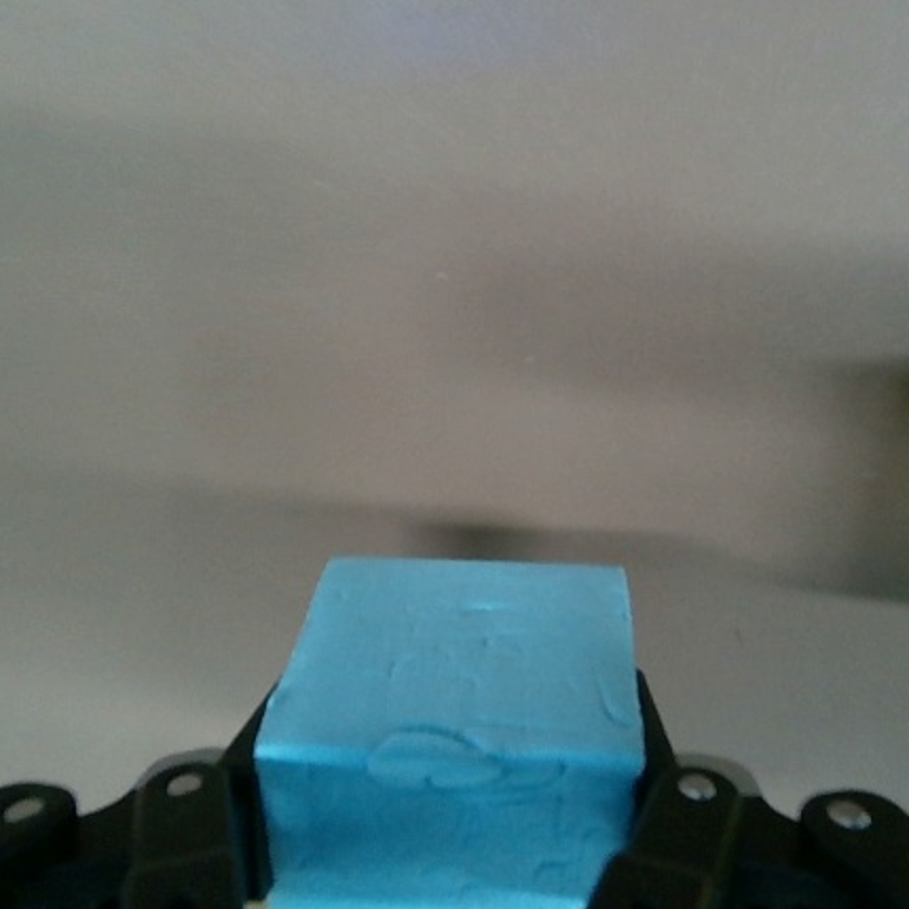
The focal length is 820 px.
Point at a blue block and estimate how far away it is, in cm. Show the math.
Location: (449, 747)
Opposite edges: (258, 736), (641, 736)
Size in the image = 641 − 258 = 383 px
Physical size ≈ 5.8 cm
Depth = focal length × physical size / size in the image = 820 × 5.8 / 383 = 12.4 cm
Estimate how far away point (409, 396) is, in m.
0.202
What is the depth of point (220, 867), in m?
0.091
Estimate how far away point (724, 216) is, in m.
0.184
